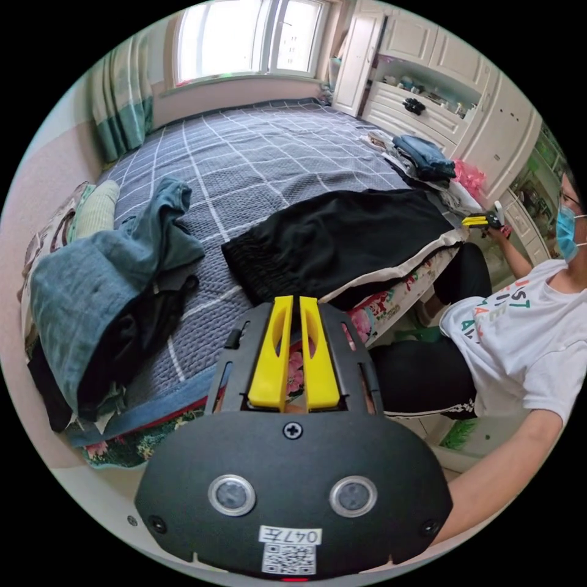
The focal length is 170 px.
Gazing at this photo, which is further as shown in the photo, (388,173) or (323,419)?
(388,173)

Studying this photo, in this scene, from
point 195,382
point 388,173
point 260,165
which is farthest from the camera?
point 388,173

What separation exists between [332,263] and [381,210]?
378mm

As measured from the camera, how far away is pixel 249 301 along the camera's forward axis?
342 mm

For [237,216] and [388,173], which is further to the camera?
[388,173]

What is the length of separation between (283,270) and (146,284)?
12.51 inches

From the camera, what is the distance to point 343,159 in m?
0.749

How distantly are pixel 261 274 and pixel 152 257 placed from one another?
25.4 cm

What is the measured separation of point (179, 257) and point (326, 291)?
33.8 cm

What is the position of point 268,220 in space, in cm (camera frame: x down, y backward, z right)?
(-19.0, -39.3, -6.5)

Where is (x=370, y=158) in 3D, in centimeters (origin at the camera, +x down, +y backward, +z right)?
(-89.0, -81.7, 47.9)

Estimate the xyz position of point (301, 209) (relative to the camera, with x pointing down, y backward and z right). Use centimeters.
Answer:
(-24.8, -44.4, 1.9)

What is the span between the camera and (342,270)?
39.4 centimetres

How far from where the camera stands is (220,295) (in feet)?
1.127

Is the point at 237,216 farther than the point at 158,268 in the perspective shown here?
Yes

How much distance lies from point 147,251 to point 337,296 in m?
0.437

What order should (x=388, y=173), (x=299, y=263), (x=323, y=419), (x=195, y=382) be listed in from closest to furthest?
(x=323, y=419) → (x=195, y=382) → (x=299, y=263) → (x=388, y=173)

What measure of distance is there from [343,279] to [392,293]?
0.161 m

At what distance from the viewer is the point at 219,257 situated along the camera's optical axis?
15.04 inches

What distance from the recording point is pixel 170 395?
244mm

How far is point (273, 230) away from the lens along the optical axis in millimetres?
379

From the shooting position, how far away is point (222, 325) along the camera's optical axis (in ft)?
1.048

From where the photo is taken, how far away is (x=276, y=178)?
554 millimetres
